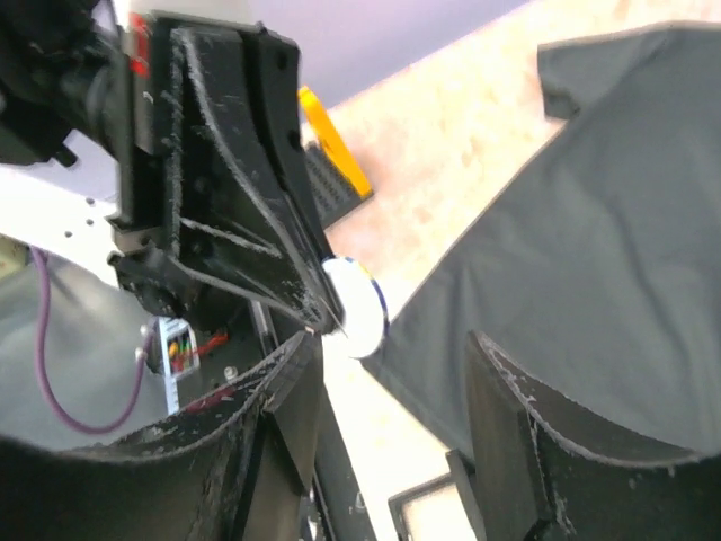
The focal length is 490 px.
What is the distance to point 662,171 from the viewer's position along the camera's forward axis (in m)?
0.47

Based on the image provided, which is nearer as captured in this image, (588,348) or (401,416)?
(588,348)

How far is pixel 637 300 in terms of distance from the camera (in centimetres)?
41.4

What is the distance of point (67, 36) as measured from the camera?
225 mm

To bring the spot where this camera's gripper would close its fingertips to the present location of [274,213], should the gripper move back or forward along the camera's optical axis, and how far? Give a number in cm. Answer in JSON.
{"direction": "forward", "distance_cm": 4.6}

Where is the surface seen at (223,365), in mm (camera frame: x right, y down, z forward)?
(-145, 102, 535)

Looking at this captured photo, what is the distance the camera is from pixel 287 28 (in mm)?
670

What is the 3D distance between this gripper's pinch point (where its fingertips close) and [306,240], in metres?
0.07

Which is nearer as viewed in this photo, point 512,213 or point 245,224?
point 245,224

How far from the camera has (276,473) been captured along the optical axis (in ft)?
0.30

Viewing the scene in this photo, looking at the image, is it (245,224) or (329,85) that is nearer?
(245,224)

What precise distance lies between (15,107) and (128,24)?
0.407 ft

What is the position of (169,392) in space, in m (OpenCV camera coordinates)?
(-0.205, 0.133, 0.545)

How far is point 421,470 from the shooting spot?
0.41 m

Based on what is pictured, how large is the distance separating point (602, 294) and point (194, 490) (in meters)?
0.44

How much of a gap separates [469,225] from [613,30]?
0.34 metres

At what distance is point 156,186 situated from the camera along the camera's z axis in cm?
21.6

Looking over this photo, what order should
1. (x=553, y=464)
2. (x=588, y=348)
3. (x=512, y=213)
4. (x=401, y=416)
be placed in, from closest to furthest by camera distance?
(x=553, y=464) → (x=588, y=348) → (x=401, y=416) → (x=512, y=213)

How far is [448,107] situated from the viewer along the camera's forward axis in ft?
2.06

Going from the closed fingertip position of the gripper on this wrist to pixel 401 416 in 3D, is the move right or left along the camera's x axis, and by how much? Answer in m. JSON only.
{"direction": "right", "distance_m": 0.029}

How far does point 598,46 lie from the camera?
58.7 cm

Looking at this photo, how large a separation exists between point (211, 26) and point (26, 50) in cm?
9.5

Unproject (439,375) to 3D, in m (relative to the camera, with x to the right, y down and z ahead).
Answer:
(0.074, 0.097, 0.446)

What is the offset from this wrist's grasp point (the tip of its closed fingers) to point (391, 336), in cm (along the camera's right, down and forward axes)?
(2.2, 4.3, 33.0)

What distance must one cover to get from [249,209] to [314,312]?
51 millimetres

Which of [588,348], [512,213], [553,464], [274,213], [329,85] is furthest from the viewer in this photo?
[329,85]

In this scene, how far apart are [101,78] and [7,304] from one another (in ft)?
2.11
